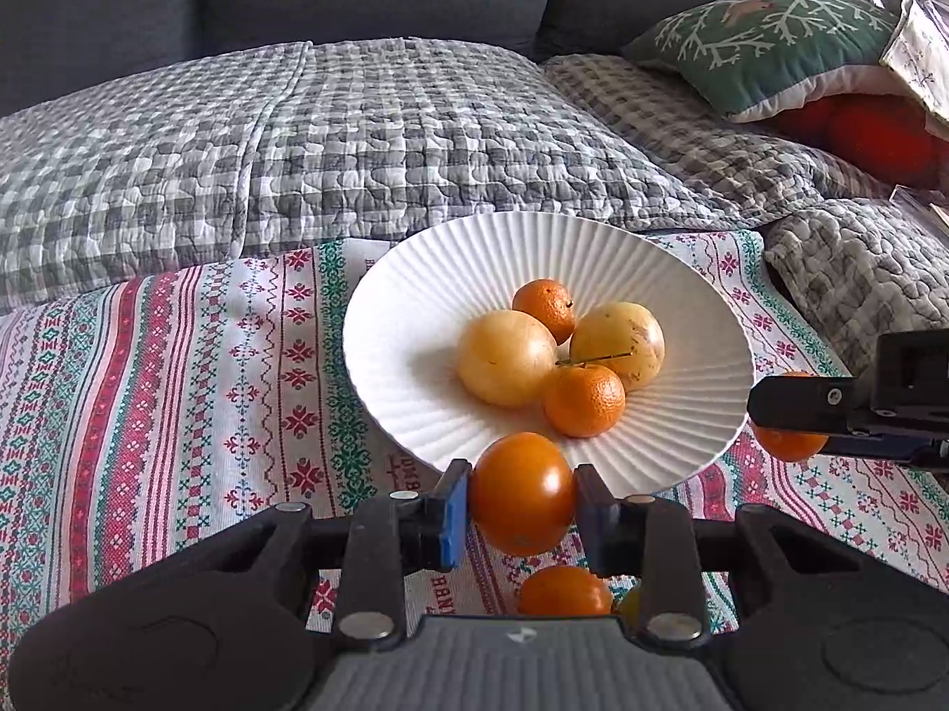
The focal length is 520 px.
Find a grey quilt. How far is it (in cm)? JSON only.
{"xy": [278, 147], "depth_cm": 34.1}
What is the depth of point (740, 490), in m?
0.242
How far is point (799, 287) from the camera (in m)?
0.366
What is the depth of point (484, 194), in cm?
36.3
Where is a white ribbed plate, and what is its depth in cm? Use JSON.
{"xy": [457, 271], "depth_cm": 30.6}
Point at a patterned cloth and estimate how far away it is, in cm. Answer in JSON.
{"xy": [145, 413], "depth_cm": 22.8}
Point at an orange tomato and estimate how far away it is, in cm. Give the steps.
Position in the image: (520, 492)
Edge pixels: (521, 432), (521, 556)
Size in the image = 556 - 432 = 124 px
Actual size ≈ 3.5 cm
Depth = focal length × actual size / size in the image = 520 × 3.5 / 124 = 14.7 cm
